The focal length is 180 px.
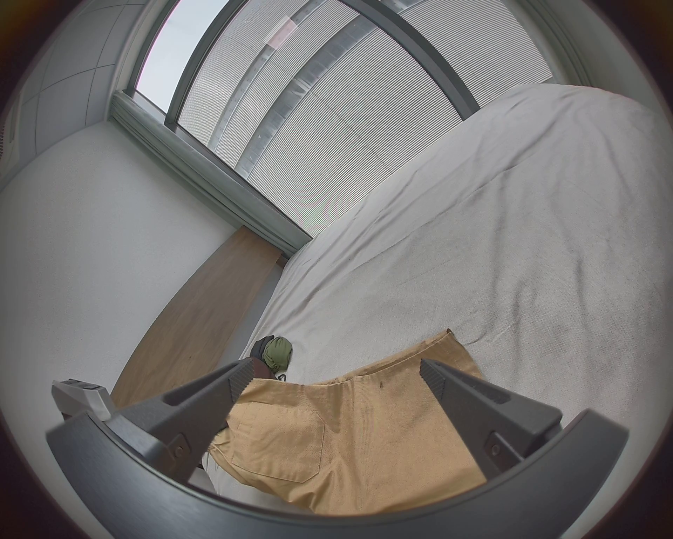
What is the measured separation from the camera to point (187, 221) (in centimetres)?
107.8

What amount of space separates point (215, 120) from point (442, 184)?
1534 mm

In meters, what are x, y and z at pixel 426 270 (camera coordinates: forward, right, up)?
(0.327, 0.174, -0.002)

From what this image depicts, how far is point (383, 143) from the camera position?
935 millimetres

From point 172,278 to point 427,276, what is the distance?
1275 mm

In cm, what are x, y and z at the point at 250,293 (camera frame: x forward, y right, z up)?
(110.9, -55.3, -15.8)

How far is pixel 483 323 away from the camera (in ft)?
0.62

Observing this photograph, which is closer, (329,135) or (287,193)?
(329,135)

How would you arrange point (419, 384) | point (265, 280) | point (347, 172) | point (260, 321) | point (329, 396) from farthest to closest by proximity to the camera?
point (265, 280), point (347, 172), point (260, 321), point (329, 396), point (419, 384)

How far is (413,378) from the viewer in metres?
0.21

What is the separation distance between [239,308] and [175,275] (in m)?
0.46

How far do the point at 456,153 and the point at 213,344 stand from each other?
1.39 metres

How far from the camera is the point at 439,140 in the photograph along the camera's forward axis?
72.5 centimetres

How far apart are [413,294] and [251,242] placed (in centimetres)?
130.1

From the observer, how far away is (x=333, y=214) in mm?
1274

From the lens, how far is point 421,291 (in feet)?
1.01

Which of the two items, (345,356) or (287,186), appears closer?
(345,356)

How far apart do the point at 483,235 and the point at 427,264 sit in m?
0.12

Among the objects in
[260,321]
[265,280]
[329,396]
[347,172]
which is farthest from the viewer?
[265,280]

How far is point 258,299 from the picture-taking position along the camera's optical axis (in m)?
1.13

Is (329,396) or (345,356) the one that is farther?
(345,356)

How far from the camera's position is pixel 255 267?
4.041ft

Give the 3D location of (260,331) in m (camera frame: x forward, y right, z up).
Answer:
(0.836, -0.374, -0.306)
